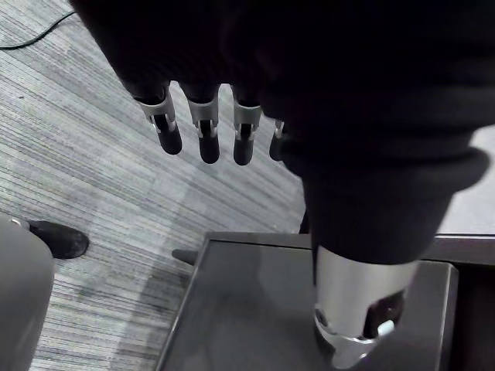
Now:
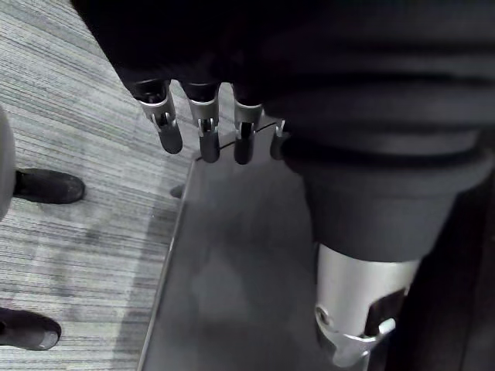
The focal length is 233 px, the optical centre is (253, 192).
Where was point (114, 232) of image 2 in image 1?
[108, 290]
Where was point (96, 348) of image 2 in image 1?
out of view
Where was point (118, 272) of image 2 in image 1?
[103, 335]
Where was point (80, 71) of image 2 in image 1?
[108, 135]
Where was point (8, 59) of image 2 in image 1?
[43, 118]
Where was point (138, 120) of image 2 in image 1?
[153, 184]
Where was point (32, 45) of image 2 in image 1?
[68, 109]
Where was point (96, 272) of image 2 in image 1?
[81, 334]
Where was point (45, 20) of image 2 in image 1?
[85, 89]
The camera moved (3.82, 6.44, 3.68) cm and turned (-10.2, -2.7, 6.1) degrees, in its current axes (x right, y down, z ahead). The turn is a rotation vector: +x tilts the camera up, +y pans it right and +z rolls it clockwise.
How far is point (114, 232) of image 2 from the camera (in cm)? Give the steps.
In image 1: (108, 290)
Lens distortion: small
Corrected for the turn = (108, 290) rotated by (10.2, 2.7, -6.1) degrees = (139, 255)
Shift in x = 139 - 114 = 25 px
Pixels from centre = 139 - 253 = -114 px
Depth = (focal length * move right - pixels from centre * move ahead) / shift = (233 * 3.82 - (-114) * 3.68) / 25 = (890.06 - (-419.52)) / 25 = 1309.58 / 25 = 52.4 cm
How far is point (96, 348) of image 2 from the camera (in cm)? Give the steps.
In image 1: out of view, so can't triangulate
Depth ~ 51.6 cm
